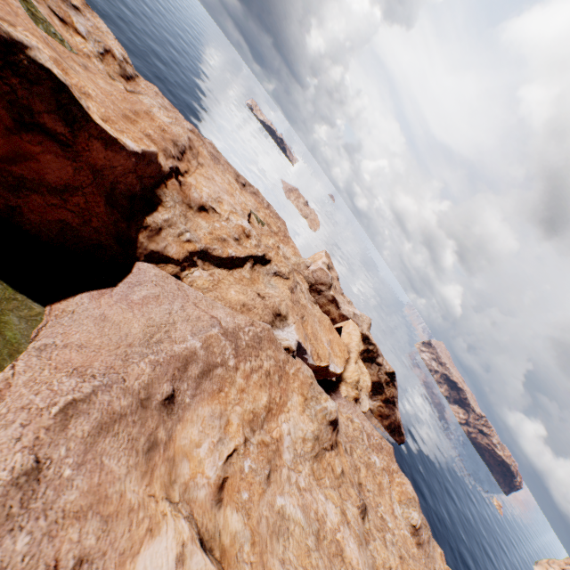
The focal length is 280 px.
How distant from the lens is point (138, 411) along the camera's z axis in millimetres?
15008

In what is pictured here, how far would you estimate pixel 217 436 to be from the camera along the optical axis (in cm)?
1884

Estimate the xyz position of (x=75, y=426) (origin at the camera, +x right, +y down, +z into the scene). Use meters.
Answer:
(-9.03, 6.08, 12.27)

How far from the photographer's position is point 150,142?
2508cm

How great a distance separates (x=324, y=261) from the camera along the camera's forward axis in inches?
2827

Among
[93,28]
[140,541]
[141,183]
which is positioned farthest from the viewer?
[93,28]

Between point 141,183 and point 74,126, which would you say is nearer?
point 74,126

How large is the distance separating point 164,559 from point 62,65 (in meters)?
27.7

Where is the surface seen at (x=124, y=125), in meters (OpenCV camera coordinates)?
(-12.27, -12.20, 21.75)

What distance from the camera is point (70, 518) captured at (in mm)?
10531

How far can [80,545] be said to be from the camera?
410 inches

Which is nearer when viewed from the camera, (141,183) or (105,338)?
(105,338)

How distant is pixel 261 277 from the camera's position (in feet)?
133

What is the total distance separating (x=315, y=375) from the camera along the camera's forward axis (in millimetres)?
45906

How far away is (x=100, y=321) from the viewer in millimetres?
18031

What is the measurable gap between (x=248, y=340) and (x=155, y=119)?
26.4m

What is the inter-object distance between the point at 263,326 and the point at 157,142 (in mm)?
21277

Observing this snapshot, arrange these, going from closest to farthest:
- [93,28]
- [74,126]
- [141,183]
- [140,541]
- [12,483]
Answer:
[12,483] < [140,541] < [74,126] < [141,183] < [93,28]

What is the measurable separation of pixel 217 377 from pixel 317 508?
13741 millimetres

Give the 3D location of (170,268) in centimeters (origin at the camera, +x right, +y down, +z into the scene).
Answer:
(-1114, -160, 2773)

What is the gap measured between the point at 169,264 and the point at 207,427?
15676mm

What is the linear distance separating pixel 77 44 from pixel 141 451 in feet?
120

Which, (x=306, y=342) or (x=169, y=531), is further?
(x=306, y=342)
